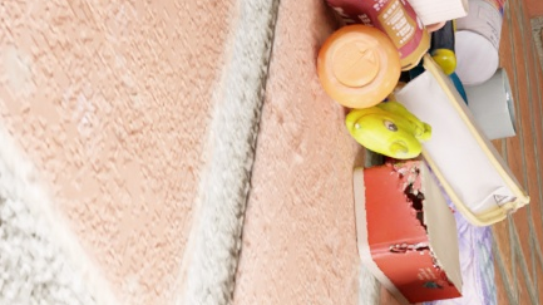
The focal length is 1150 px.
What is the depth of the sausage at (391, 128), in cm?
109.9
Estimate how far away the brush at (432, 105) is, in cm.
123.3
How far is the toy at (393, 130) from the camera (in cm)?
99.4
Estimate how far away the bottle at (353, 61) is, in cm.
96.7
